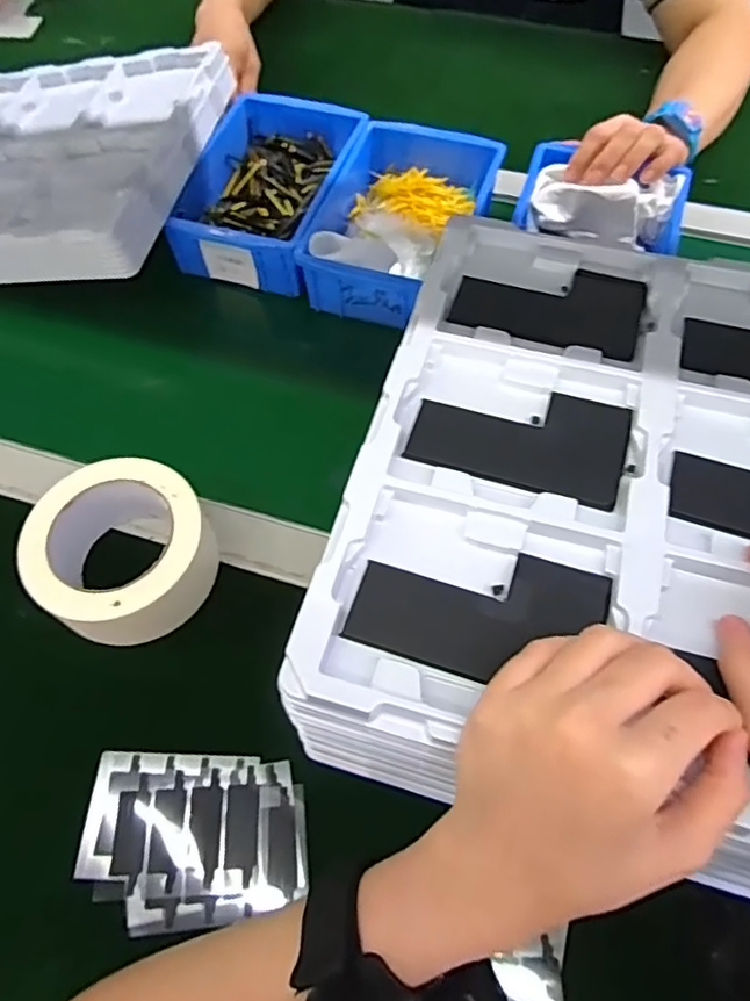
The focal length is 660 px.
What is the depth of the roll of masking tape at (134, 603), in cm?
42.5
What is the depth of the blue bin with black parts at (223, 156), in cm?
59.6
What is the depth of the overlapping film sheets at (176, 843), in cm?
36.6
